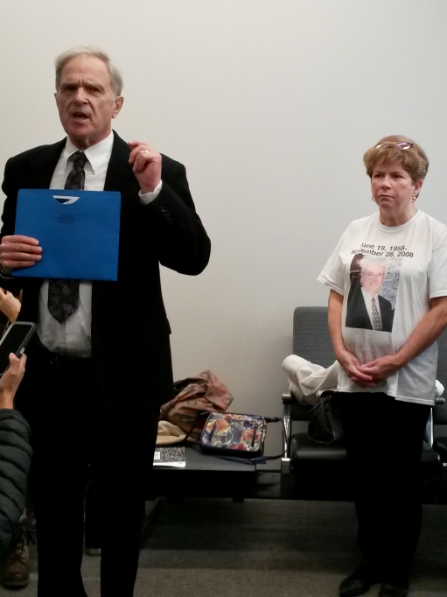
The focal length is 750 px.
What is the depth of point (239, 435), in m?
3.221
